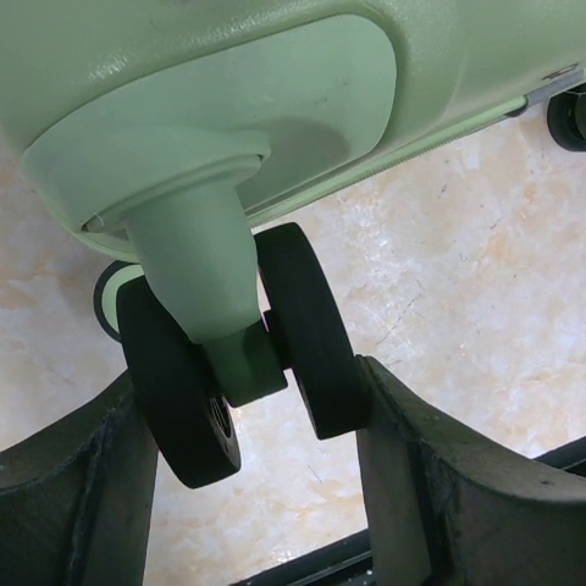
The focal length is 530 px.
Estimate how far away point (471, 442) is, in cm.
8.6
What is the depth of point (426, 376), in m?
0.398
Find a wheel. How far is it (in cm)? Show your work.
Position in the image: (308, 330)
Edge pixels: (279, 342), (340, 318)
Size in pixels = √((340 − 279)² + (342 − 318)²) = 66 px
Real size ≈ 1.4 cm
Distance from the camera = focal length × real size / size in pixels = 530 × 1.4 / 66 = 11.2 cm
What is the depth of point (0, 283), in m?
0.332
